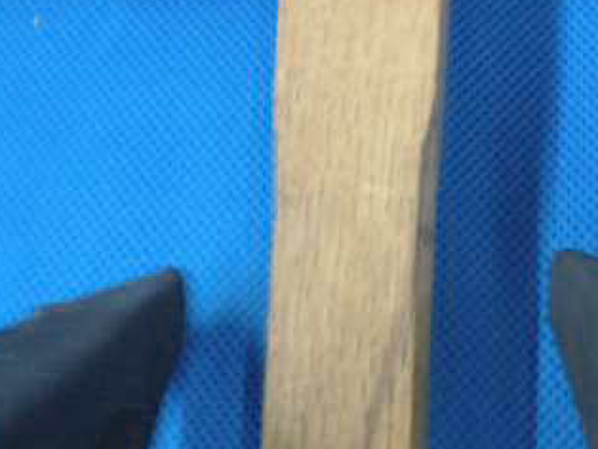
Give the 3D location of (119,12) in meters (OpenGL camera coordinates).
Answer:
(-0.023, 0.027, -0.162)

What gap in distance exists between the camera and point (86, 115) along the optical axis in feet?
0.52

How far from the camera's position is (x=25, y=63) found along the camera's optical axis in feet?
0.53

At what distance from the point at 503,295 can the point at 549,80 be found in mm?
28

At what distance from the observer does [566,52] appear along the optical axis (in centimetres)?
15.3

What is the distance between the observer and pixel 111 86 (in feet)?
0.52

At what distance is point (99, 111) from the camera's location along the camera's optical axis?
0.16m

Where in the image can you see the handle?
[357, 242]

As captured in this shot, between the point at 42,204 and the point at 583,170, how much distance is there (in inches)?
2.62

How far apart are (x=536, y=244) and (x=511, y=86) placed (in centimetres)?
2.1

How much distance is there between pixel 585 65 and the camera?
0.15 m

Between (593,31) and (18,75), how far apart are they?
2.89 inches

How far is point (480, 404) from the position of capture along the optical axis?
0.14m

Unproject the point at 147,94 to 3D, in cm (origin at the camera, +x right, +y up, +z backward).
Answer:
(-1.9, 1.6, -15.7)

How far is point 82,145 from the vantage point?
6.18 inches
